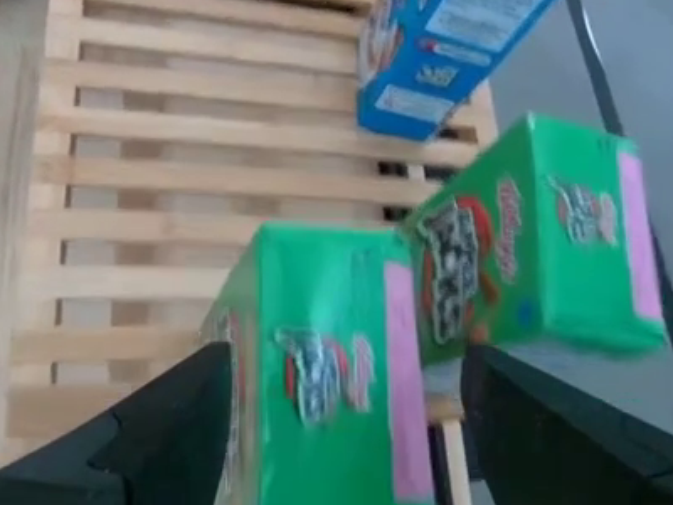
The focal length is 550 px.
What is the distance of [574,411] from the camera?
76mm

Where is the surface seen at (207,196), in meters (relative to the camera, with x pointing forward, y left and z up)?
(0.267, 0.064, 0.028)

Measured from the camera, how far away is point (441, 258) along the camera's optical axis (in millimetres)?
209

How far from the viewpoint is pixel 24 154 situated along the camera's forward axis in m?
0.421

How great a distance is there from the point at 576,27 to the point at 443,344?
2327mm

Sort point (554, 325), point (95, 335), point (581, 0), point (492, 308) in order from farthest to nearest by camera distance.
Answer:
point (581, 0)
point (95, 335)
point (492, 308)
point (554, 325)

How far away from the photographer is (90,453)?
0.195 feet

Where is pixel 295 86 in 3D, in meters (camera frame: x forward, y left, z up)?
(0.301, 0.023, 0.091)

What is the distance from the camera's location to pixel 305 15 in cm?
31.9

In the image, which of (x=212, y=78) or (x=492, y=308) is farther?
(x=212, y=78)

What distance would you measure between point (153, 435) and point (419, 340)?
6.36 inches

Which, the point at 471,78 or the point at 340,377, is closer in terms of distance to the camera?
the point at 340,377

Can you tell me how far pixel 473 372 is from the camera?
100 mm

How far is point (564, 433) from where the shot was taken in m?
0.071

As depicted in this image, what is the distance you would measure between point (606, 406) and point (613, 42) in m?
2.610

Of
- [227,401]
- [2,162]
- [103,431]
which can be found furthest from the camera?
[2,162]

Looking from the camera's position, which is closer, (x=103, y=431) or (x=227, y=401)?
(x=103, y=431)

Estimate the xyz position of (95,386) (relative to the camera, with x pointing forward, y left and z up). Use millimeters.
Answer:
(222, 103, -57)

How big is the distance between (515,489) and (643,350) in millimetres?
96

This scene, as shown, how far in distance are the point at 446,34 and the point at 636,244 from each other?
12.0 centimetres

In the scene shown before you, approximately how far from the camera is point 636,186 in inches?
6.90

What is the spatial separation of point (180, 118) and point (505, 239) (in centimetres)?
17.4

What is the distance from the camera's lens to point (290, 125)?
0.288m
